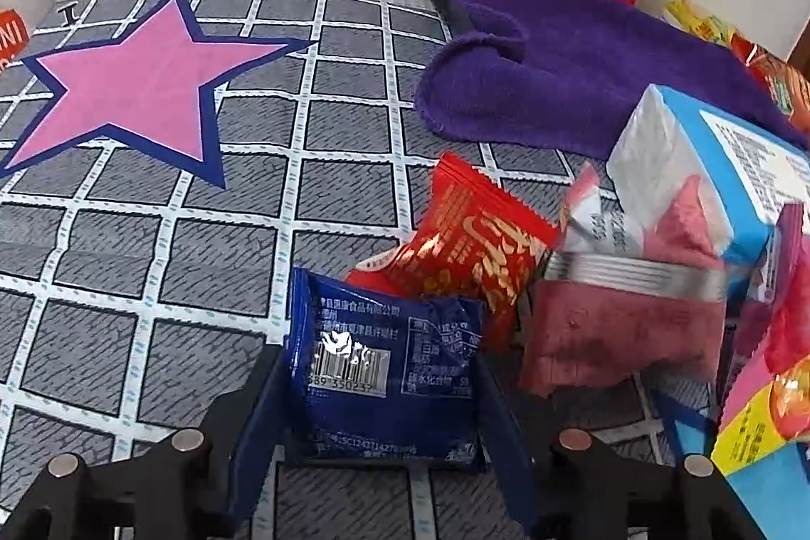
(1) Would you say the small dark blue packet is narrower than 3 cm? Return a boolean.
Solution: False
(2) If the gripper picked up the small dark blue packet, would it bring it closer to the camera or farther from the camera to place it at the pink star?
Solution: Farther
(3) Seen from the wrist camera, is moving the pink star toward the small dark blue packet a move to the right or to the left?
Solution: Right
